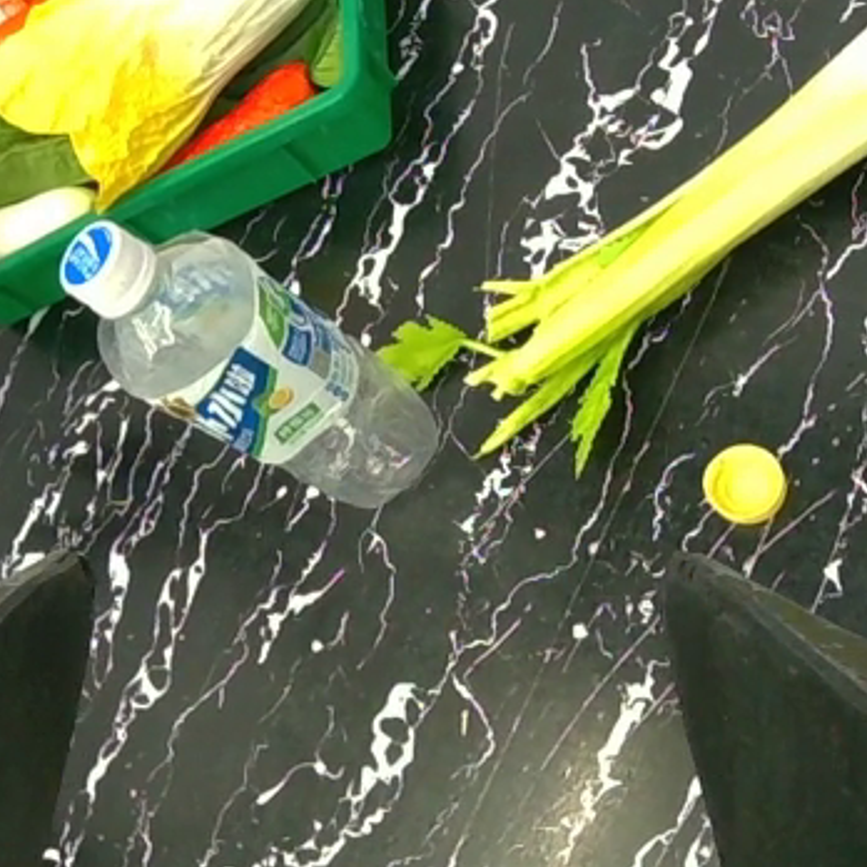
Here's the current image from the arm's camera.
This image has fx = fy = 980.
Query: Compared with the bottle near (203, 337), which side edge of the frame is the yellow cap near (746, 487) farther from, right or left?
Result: left
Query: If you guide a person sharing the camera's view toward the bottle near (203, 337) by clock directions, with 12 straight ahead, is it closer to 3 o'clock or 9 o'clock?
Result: 9 o'clock
